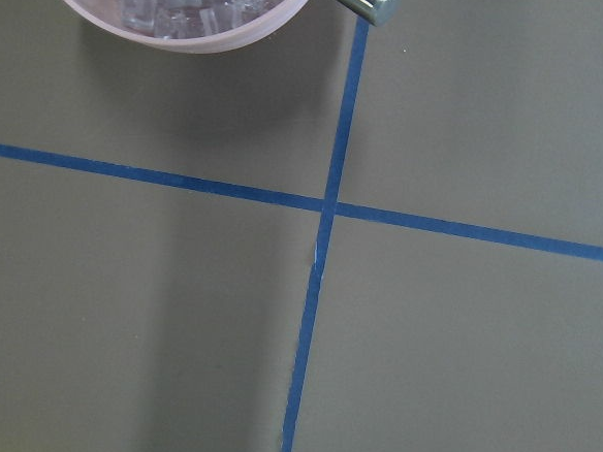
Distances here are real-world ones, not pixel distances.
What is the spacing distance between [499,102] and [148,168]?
27.4 centimetres

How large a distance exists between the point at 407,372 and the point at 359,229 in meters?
0.116

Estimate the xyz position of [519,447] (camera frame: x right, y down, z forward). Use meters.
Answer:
(0.168, 0.170, 0.365)

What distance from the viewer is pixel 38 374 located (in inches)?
15.46

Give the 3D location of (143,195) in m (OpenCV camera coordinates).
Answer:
(-0.126, -0.024, 0.380)

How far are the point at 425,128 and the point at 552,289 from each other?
0.507 ft

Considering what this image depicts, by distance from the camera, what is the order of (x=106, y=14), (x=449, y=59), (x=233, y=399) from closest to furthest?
(x=106, y=14)
(x=449, y=59)
(x=233, y=399)

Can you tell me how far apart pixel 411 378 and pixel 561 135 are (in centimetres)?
21.5

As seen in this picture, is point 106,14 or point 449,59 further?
point 449,59

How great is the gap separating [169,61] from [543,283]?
13.15 inches

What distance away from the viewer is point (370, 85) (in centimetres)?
36.3

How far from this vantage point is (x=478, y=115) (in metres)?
0.357

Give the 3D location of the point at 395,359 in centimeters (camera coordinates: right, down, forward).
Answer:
(7.3, 10.4, 37.0)

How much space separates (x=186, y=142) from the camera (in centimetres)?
37.6

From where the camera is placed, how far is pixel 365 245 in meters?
0.368

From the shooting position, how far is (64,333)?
1.278 ft

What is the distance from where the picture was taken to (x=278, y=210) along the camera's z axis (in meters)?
0.372

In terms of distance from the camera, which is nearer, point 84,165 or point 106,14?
point 106,14

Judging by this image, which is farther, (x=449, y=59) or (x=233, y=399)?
(x=233, y=399)

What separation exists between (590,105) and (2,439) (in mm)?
536

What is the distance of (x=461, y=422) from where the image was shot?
368mm

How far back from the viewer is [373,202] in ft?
1.202

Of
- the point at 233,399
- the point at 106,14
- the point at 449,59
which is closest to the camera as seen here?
the point at 106,14
